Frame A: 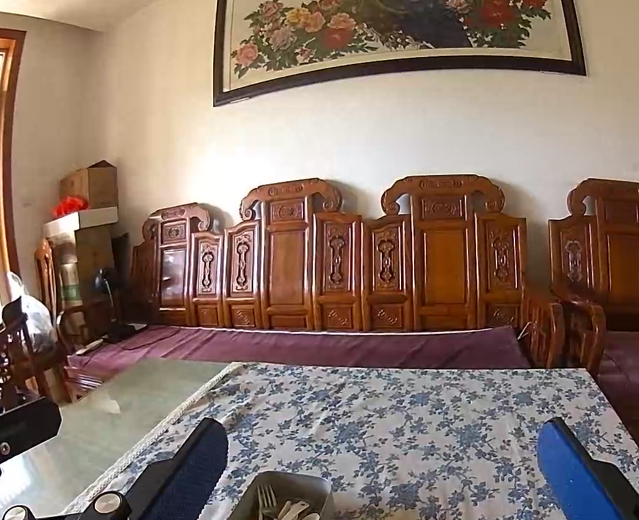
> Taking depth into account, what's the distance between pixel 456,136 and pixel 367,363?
1.03m.
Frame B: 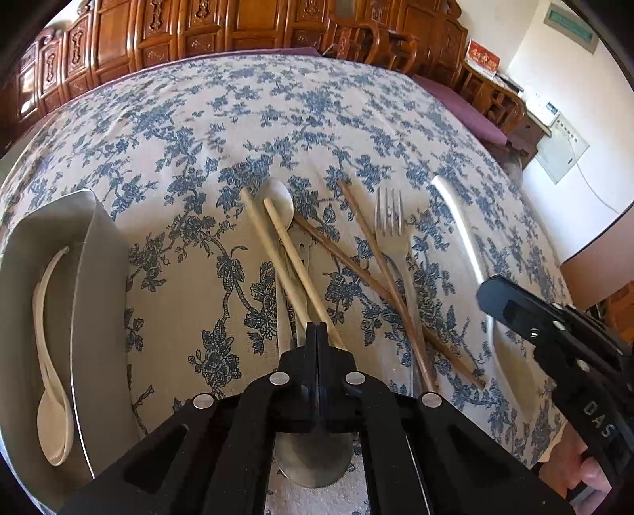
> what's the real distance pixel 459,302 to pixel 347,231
0.11m.
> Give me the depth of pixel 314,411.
0.07m.
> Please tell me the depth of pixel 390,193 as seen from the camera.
0.21m.
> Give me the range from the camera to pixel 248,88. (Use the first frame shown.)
1.81m.
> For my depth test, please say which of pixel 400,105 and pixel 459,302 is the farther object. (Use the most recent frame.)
Pixel 400,105.
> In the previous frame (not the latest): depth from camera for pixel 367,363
1.23m.
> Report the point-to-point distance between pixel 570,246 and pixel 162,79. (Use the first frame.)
2.35m.
